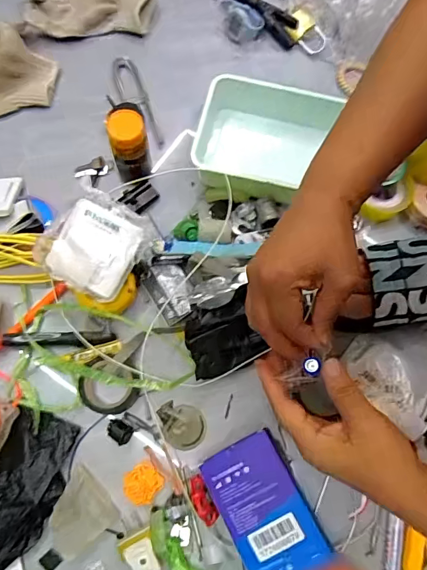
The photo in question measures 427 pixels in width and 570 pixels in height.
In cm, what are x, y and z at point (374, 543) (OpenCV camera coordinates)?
(17.7, 28.5, 44.9)

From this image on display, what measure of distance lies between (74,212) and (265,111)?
31.9cm

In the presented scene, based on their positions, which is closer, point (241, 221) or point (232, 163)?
point (241, 221)

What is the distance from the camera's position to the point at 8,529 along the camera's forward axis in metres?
0.407

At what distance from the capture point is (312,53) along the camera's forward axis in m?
0.642

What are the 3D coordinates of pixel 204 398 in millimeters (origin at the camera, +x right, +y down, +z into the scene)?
(-11, 134, 482)

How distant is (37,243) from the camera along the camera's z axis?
483 mm

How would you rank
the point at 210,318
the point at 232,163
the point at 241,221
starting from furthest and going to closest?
the point at 232,163 → the point at 241,221 → the point at 210,318

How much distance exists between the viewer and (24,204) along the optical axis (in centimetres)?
50.9

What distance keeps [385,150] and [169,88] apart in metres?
0.400

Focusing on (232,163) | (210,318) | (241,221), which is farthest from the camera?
(232,163)

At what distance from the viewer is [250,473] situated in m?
0.416

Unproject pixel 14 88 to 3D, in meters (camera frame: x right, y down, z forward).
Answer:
(-0.280, -0.273, 0.595)

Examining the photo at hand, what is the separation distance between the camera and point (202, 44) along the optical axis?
0.648 meters

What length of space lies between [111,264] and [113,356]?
0.106 metres

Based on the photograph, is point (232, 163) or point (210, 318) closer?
point (210, 318)

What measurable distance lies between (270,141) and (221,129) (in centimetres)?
7.5

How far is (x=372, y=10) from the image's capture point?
1.957 ft

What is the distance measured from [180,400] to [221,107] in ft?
1.331

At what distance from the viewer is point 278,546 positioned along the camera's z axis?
391mm

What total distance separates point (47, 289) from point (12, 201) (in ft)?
0.377

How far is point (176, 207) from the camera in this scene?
569 millimetres
